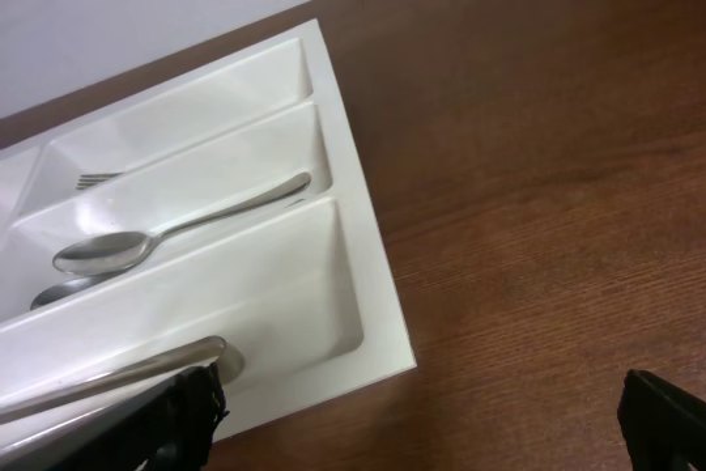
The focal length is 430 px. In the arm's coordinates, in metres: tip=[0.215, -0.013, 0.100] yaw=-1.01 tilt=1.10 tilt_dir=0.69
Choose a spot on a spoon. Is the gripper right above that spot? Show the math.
Spoon: at (111, 253)
Spot straight below the gripper: (479, 470)
Offset right in the picture: about -0.256 m
Offset up in the picture: about 0.144 m
Picture right, in the arm's axes = (cos(yaw), sin(yaw)) = (cos(-1.01), sin(-1.01)) = (0.532, -0.847)
Picture up, in the arm's axes = (-sin(yaw), cos(yaw)) = (0.847, 0.532)
Move = offset right * picture right + offset up * picture up = -0.256 * (0.532, -0.847) + 0.144 * (0.847, 0.532) = (-0.014, 0.293) m
Goal = tip + move = (0.215, -0.013) + (-0.014, 0.293) = (0.201, 0.280) m
Distance to move = sqrt((-0.014)^2 + 0.293^2) = 0.293 m
Lined up (within 0.02 m)? 0.293 >= 0.02, so no
